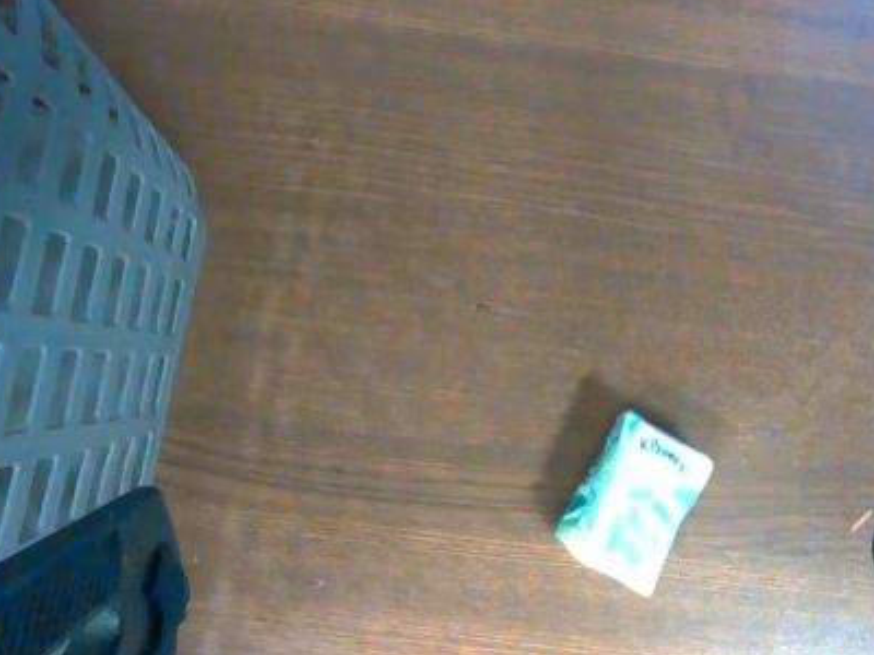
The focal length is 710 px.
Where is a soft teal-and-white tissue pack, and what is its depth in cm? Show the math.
Pixel: (639, 492)
Opposite edges: (598, 571), (670, 437)
Apparent span = √((670 − 598)² + (571 − 437)²) = 152 px
Actual span ≈ 7.8 cm
Depth = focal length × actual span ÷ apparent span = 710 × 7.8 ÷ 152 = 36.4 cm
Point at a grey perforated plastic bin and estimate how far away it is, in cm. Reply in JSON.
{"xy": [16, 219], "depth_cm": 21.3}
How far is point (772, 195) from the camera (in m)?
0.42
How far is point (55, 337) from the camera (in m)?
0.25
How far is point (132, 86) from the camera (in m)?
0.41
